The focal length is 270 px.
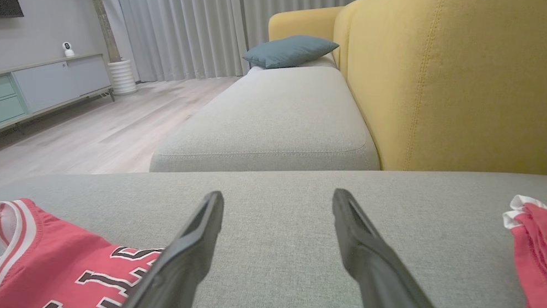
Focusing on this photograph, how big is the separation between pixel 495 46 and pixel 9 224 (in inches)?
25.80

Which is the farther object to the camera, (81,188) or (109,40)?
(109,40)

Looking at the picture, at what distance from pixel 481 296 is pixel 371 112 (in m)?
0.579

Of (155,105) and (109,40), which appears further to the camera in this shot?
(109,40)

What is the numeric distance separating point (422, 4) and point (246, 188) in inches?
16.50

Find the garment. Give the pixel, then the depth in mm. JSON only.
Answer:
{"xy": [48, 287], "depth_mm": 199}

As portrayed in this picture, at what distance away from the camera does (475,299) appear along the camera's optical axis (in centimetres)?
20.0

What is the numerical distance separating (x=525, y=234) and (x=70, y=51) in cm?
360.0

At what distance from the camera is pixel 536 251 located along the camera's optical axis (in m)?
0.181

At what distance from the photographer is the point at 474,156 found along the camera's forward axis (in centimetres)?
48.0

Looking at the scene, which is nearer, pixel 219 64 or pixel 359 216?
pixel 359 216

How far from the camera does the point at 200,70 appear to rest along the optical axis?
3.891 metres

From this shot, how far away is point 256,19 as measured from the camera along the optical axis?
3545 millimetres

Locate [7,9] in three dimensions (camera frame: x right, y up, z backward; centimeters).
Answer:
(-214.9, 117.5, -217.3)

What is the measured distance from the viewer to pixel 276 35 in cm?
274.8

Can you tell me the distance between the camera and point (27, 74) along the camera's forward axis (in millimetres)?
2060

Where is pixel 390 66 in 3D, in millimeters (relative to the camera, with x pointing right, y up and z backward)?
(246, 184, -585)

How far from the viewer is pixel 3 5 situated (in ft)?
7.014
